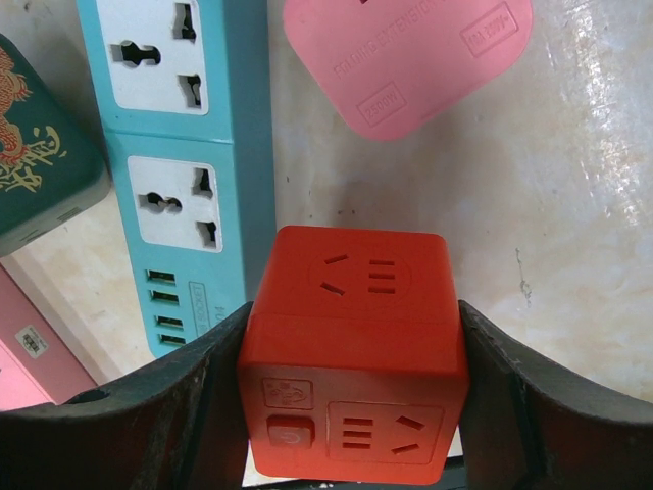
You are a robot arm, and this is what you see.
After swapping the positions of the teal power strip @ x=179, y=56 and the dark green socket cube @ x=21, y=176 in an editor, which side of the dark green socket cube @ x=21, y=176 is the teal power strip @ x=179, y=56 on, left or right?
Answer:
Left.
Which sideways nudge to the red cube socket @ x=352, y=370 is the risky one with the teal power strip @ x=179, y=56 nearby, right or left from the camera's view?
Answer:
Left.
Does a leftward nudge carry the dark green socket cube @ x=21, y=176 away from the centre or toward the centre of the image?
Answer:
Away from the centre.
